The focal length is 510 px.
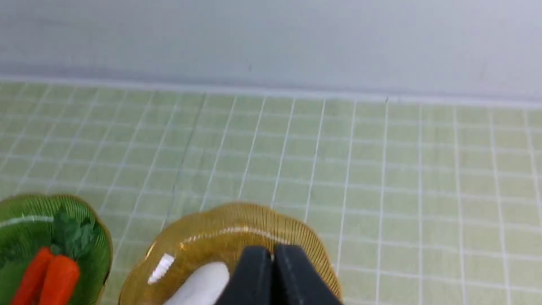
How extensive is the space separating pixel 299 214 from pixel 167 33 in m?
0.342

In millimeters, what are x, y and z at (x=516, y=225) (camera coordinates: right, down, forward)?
(319, 94, 684)

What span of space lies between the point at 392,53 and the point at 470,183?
21.5 cm

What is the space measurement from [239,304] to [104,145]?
80.2 centimetres

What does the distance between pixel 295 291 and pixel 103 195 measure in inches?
28.63

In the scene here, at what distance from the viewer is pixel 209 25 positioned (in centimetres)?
76.4

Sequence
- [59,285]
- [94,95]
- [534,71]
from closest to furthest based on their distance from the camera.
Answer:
[59,285]
[534,71]
[94,95]

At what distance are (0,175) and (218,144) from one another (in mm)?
353

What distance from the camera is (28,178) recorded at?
808 mm

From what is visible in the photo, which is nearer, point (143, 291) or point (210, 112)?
point (143, 291)

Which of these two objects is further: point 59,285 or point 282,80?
point 282,80

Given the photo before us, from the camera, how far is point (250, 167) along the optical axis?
785mm

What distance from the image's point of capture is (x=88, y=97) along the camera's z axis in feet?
3.049

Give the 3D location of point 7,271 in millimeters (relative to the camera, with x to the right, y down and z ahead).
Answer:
(-356, 161, 688)

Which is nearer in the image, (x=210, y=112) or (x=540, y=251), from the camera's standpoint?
(x=540, y=251)

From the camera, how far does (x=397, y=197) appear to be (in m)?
0.729

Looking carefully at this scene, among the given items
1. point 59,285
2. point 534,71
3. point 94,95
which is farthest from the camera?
point 94,95

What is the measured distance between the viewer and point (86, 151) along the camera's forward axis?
0.837m

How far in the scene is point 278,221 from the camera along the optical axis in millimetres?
665

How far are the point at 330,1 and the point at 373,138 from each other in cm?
22.6

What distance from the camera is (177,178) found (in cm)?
78.3

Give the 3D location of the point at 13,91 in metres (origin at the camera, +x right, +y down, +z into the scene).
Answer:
(-0.485, -0.115, 0.961)

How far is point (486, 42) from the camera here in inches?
28.24
